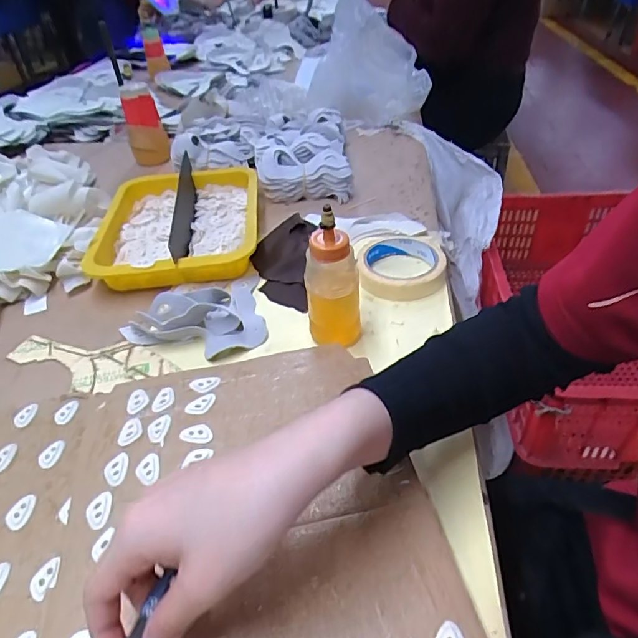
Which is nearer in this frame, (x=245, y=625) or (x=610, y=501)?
(x=245, y=625)

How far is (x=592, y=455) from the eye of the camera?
2.499 ft

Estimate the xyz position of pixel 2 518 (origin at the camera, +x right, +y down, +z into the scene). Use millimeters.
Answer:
(-224, 141, 343)

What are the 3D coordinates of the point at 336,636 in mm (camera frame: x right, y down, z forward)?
(10, 176, 269)

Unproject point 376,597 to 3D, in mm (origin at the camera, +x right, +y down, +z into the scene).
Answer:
(33, 162, 281)

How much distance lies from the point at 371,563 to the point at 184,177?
602 mm

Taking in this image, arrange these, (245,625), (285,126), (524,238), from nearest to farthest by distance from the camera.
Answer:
(245,625) < (285,126) < (524,238)

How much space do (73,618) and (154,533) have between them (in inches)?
4.42

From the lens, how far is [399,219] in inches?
25.19

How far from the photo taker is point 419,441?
319 millimetres

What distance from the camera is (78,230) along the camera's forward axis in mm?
611

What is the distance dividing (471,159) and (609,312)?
2.225 feet

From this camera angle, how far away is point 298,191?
0.697 m

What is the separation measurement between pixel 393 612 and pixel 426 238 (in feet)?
1.422

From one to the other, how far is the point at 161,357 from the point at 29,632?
0.243m

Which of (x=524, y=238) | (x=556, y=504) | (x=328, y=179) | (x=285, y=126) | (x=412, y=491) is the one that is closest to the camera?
(x=412, y=491)

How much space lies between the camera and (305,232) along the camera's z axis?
604 millimetres

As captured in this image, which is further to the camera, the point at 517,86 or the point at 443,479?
the point at 517,86

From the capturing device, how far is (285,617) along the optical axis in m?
0.278

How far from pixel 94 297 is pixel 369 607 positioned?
44.7cm

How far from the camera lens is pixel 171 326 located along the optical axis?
48.2cm

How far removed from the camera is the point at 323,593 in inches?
11.22

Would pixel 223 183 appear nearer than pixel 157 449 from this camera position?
No
